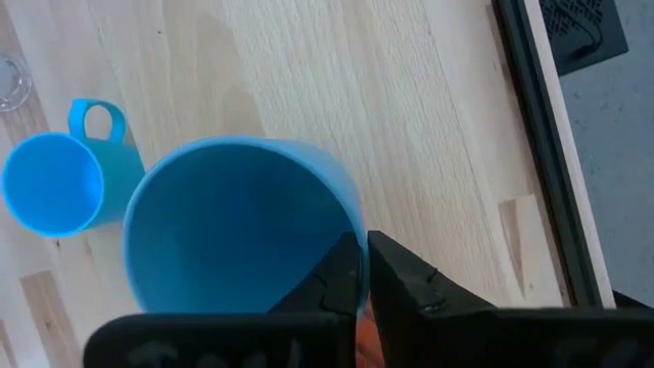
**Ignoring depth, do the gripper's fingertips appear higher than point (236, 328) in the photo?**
Yes.

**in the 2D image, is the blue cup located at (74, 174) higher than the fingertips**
Yes.

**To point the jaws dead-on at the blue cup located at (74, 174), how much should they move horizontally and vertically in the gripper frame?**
Aligning the claw with the blue cup located at (74, 174) in gripper coordinates takes 266 mm to the left and 49 mm down.

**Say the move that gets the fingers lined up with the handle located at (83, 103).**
Roughly 219 mm to the left and 23 mm up.

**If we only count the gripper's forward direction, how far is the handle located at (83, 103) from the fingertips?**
Still 189 mm.

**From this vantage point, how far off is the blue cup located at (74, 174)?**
About 329 mm from the camera.

